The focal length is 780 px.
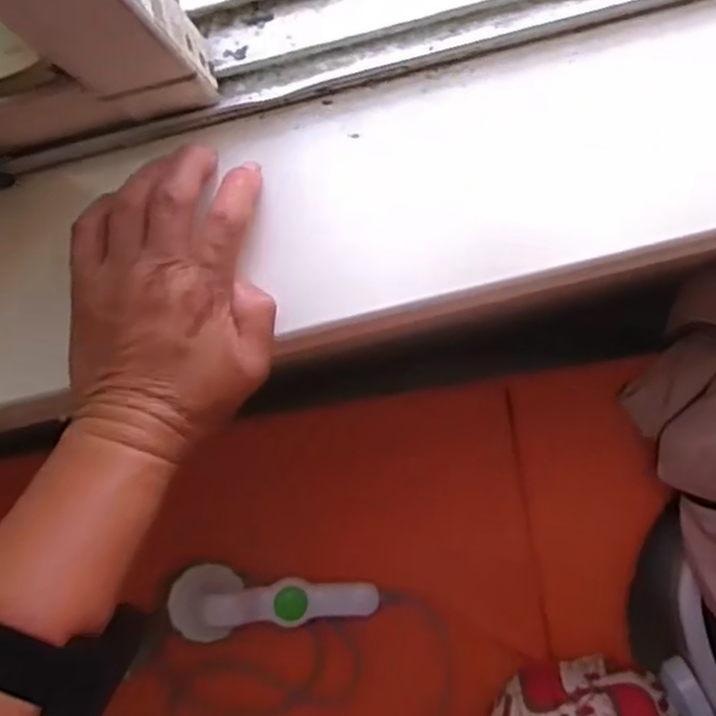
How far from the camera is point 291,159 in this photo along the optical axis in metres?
0.39

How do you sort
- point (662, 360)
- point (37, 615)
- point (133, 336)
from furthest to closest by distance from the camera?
point (662, 360) > point (133, 336) > point (37, 615)

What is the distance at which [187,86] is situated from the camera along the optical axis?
35.8 centimetres

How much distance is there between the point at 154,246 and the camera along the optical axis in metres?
0.36

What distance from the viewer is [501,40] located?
0.38 metres

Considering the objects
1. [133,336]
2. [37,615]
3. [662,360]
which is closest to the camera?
[37,615]

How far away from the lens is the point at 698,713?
30.11 inches

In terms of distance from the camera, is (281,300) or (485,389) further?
(485,389)

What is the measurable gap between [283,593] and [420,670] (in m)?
0.16

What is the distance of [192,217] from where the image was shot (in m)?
0.36

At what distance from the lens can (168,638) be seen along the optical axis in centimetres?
81.2

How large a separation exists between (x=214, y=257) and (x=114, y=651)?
0.630 feet

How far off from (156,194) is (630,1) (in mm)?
246

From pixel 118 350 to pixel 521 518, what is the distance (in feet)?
1.62

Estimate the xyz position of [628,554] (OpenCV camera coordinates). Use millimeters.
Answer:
(261, 190, 736)

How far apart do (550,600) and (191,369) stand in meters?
0.52

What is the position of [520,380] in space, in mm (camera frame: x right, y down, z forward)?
(162, 22, 764)

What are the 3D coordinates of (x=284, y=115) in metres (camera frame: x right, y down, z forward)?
(-0.036, -0.121, 0.392)

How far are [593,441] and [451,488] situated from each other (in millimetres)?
144

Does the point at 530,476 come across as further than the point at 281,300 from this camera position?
Yes

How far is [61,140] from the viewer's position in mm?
387

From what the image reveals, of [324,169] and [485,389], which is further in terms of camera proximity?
[485,389]

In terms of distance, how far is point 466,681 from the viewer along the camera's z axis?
0.77 metres
